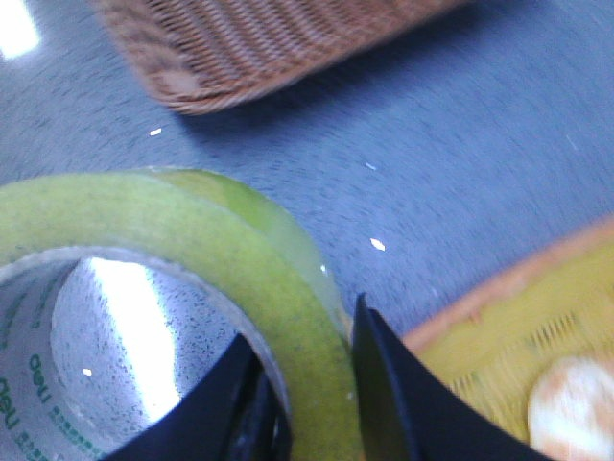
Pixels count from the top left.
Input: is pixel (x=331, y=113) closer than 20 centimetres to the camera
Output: No
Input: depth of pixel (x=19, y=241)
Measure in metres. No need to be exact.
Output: The camera is 0.08 metres from pixel (x=19, y=241).
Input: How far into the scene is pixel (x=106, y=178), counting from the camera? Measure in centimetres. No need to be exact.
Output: Maybe 8 centimetres.
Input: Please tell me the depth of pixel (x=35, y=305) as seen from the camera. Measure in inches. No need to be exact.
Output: Depth: 5 inches.
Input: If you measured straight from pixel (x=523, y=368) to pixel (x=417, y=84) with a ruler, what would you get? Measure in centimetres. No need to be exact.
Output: I'd say 23 centimetres.
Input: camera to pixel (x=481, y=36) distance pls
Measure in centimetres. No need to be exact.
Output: Around 42 centimetres.
